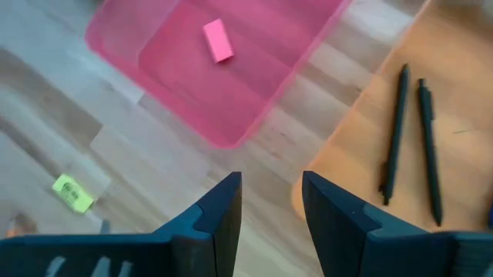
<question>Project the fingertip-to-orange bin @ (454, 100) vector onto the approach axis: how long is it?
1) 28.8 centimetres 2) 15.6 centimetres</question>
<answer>2</answer>
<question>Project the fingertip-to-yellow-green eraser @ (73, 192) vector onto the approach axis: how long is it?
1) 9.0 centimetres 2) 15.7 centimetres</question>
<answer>2</answer>
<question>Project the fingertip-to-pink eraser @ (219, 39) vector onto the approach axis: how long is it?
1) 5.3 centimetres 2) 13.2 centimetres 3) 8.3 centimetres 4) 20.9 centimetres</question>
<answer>4</answer>
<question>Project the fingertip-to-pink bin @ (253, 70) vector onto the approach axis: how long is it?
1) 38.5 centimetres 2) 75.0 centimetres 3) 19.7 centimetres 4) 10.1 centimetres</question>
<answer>3</answer>
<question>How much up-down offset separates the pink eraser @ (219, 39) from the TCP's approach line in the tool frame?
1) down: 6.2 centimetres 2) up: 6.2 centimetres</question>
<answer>2</answer>
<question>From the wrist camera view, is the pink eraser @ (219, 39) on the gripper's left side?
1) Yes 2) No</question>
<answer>1</answer>
